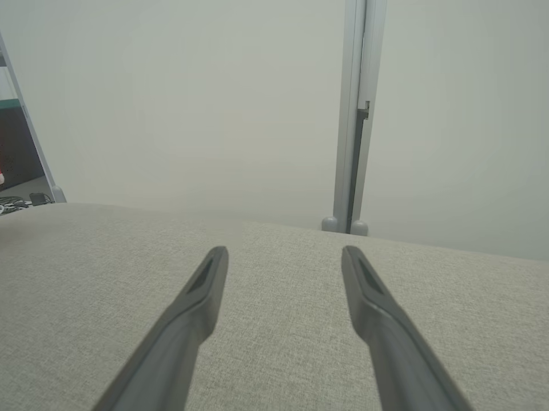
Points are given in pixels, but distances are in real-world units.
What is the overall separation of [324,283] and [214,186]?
22.49 inches

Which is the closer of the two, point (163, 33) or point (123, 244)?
point (123, 244)

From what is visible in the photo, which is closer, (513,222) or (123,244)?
(123,244)

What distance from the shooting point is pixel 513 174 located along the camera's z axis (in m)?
0.514

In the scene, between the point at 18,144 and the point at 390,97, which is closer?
the point at 390,97

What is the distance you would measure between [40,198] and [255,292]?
164.9 cm

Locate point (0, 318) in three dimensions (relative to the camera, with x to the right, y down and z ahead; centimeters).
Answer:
(-22.5, 9.2, 21.8)

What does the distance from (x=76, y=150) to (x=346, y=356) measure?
100.0 centimetres

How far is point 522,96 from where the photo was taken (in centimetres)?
47.0

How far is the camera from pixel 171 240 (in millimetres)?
339

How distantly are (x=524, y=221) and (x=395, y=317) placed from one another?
0.651 m

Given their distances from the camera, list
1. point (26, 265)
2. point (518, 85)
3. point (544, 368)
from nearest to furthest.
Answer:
point (544, 368) → point (26, 265) → point (518, 85)

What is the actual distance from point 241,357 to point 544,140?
615 mm

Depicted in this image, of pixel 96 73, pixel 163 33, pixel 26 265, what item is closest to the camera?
pixel 26 265

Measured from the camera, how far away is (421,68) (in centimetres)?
51.3

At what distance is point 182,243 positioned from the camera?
329 millimetres

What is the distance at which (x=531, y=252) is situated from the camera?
1.792 ft

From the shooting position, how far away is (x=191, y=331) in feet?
0.226

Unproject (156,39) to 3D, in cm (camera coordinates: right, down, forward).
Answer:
(-26.4, -37.3, 66.0)

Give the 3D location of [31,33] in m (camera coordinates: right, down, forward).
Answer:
(-0.643, -0.457, 0.761)

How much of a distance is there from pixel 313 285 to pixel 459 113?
468 mm

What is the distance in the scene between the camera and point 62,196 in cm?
98.9

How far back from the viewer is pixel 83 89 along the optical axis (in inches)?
30.64
